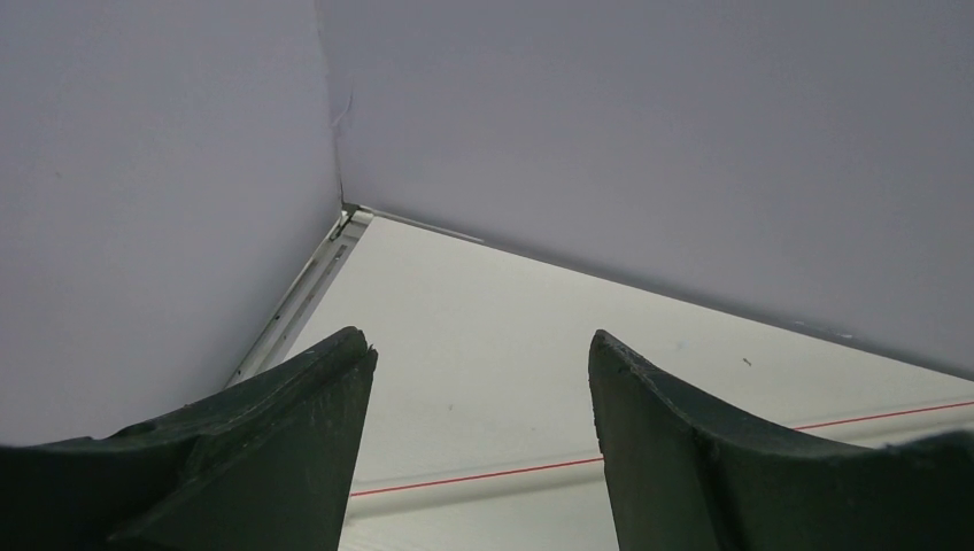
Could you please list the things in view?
Two dark gripper fingers, grey walls, a white panel, a red line and a metal strip.

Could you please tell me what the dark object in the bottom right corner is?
It appears to be one of the gripper's own fingers.

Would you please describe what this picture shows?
Two dark gripper fingers reach in from the bottom corners over a flat white surface crossed by a thin red line, with plain grey walls meeting in a corner behind it.

